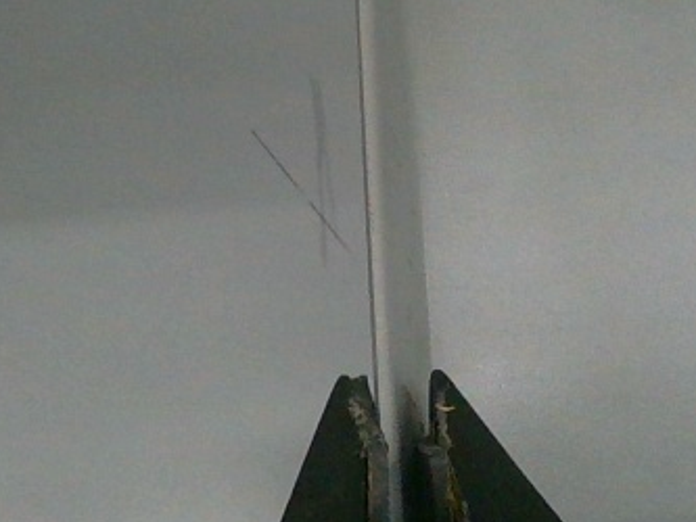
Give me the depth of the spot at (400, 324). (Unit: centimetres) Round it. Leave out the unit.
14
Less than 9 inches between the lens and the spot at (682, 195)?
Yes
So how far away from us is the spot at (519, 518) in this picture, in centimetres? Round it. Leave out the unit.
8
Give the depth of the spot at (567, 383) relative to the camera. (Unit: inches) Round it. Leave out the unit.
4
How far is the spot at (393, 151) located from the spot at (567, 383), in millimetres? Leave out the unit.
57
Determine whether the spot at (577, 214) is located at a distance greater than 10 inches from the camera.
No
